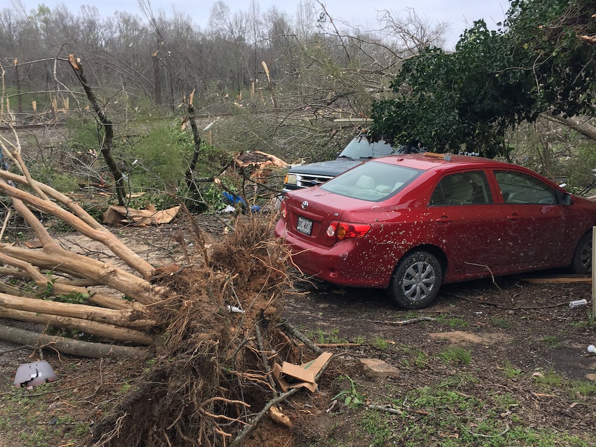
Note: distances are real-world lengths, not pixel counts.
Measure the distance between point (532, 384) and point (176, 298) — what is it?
2772 mm

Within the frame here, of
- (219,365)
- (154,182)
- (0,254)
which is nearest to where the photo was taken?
(219,365)

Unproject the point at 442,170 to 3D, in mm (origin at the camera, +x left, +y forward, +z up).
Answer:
(-1646, 6154, 602)

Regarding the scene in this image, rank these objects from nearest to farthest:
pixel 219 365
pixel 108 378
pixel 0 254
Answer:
pixel 219 365 < pixel 108 378 < pixel 0 254

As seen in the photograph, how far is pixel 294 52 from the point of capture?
15571 millimetres

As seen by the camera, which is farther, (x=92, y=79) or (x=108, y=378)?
(x=92, y=79)

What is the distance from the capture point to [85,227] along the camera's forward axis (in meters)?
5.05

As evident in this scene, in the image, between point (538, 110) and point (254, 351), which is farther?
point (538, 110)

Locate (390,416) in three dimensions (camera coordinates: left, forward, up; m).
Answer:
(-0.62, 3.57, -1.29)

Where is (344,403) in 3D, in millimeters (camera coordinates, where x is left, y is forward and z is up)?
(-329, 3788, -1276)

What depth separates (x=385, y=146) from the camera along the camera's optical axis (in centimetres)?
1100

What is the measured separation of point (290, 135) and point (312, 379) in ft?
38.6

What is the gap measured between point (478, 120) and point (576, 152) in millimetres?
6571

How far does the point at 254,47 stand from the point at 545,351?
100 ft

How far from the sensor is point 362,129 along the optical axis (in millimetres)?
12730

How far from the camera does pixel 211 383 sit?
3.32 m

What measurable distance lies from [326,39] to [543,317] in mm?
10237

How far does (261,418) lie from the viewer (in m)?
3.58

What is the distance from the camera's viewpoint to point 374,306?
20.1ft

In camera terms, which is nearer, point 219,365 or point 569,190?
point 219,365

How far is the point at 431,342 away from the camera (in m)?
5.08

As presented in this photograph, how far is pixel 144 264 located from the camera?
4658mm

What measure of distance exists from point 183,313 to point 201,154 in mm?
10296
